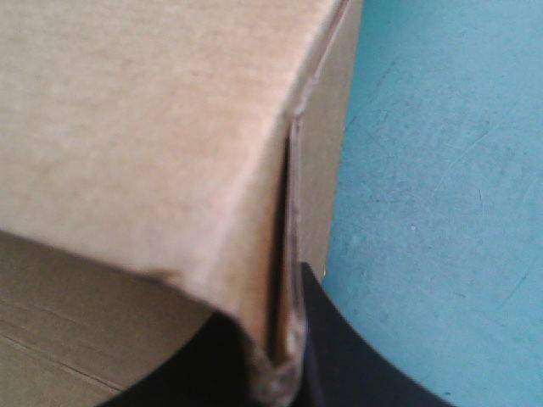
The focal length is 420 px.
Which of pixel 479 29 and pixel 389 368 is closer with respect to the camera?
pixel 389 368

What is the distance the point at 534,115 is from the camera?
27.8cm

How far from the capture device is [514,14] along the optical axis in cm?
30.7

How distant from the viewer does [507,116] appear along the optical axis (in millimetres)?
282

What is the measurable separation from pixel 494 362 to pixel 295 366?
210 millimetres

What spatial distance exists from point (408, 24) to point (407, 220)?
15.6 centimetres

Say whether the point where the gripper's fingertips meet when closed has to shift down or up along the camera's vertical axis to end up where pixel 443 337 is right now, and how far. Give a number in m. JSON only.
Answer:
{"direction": "down", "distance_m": 0.056}

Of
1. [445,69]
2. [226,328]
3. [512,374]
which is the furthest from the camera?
[445,69]

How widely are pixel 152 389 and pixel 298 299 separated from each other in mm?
41

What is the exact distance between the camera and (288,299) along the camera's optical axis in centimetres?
9.8

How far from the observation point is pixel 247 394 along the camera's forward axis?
62 mm

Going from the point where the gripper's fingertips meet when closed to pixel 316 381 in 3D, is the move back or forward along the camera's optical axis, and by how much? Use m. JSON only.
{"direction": "back", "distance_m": 0.056}

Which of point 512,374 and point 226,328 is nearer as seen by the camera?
point 226,328

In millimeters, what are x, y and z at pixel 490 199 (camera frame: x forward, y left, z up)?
(265, -138, -10)

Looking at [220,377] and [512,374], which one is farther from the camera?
[512,374]

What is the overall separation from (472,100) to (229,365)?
278 mm

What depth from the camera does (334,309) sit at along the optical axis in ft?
0.304

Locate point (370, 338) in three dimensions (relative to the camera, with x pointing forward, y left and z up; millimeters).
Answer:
(249, -59, -92)

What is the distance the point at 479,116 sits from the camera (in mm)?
286

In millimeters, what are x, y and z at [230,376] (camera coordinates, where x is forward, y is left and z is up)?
(67, 6, -31)

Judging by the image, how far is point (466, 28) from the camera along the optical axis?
12.29 inches

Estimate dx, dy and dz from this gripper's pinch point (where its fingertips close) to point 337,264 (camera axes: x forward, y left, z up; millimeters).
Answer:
(145, -41, -20)

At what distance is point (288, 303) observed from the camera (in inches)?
3.80

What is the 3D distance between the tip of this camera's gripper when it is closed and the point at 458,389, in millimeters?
171

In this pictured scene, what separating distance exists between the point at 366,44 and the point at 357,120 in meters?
0.067

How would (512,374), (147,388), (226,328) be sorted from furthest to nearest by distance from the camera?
(512,374), (226,328), (147,388)

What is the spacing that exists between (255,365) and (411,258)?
21.0cm
